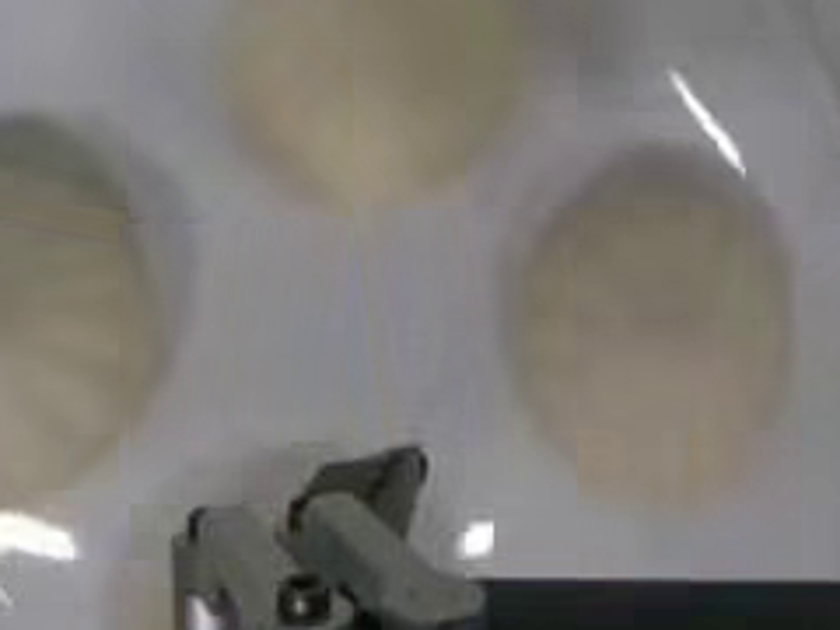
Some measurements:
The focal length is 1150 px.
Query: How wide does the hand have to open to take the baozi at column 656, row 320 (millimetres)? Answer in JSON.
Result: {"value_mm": 84}
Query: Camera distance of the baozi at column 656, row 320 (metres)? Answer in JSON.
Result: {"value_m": 0.335}
